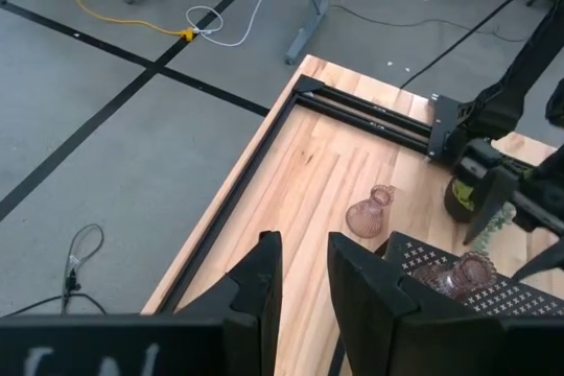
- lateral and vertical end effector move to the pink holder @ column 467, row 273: Right: 0.184 m, down: 0.140 m.
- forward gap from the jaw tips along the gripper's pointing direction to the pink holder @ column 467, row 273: 0.198 m.
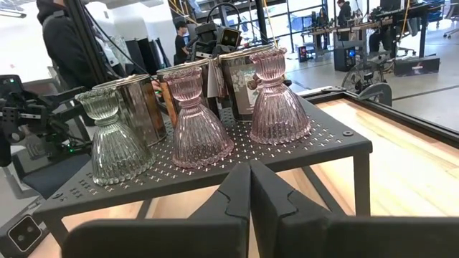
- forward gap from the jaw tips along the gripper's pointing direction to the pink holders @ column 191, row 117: 0.132 m.
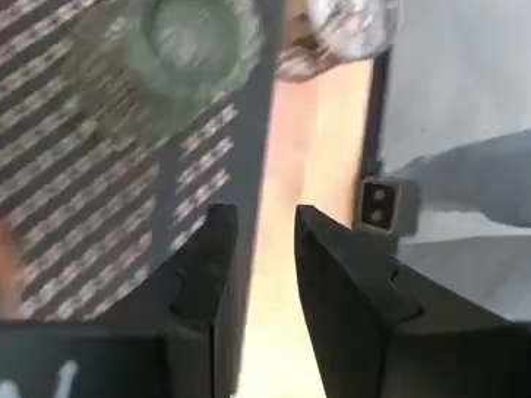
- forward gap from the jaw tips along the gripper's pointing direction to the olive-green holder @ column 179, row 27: 0.046 m.
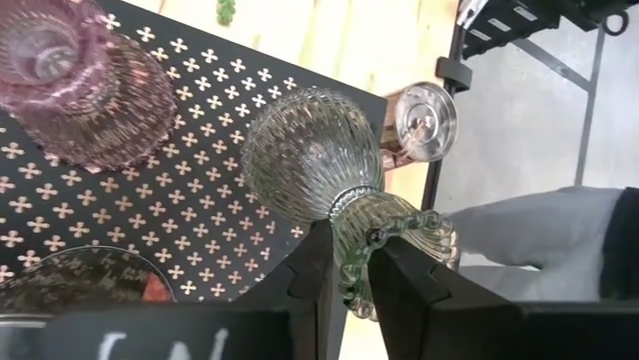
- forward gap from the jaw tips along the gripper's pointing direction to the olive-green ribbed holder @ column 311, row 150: 0.021 m.
